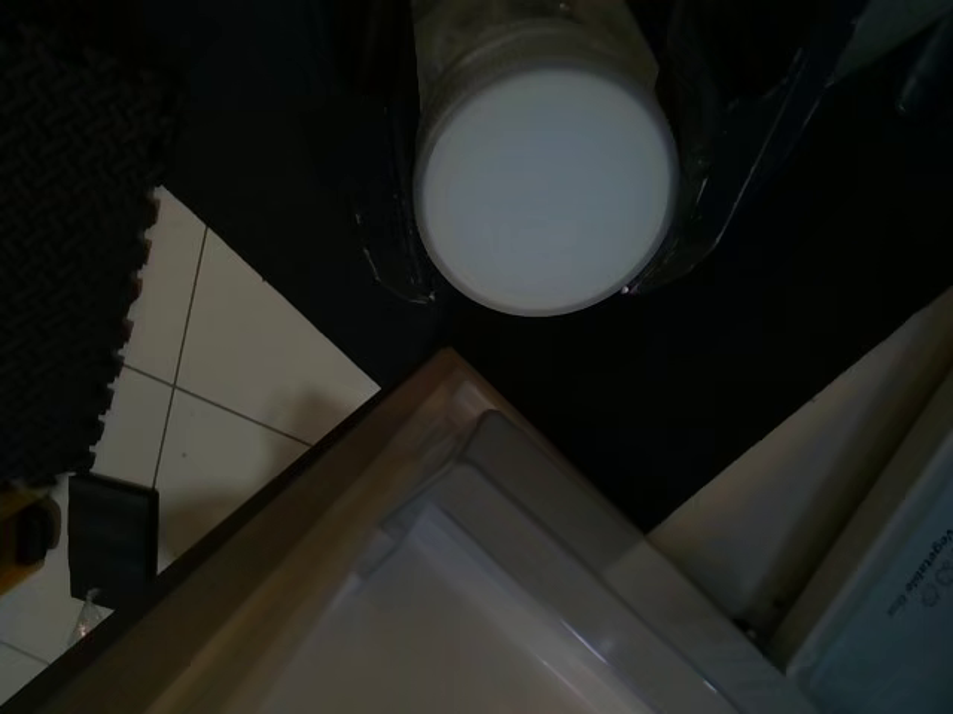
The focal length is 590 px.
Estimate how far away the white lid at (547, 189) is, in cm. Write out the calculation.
True size ≈ 3.2 cm
Endpoints: (417, 189), (673, 189)
Size in pixels = 673 - 417 = 256 px
Distance from the camera = focal length * true size / size in pixels = 590 * 3.2 / 256 = 7.4 cm
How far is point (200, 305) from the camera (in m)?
0.77
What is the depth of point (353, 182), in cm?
7.7
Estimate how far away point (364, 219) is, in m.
0.08
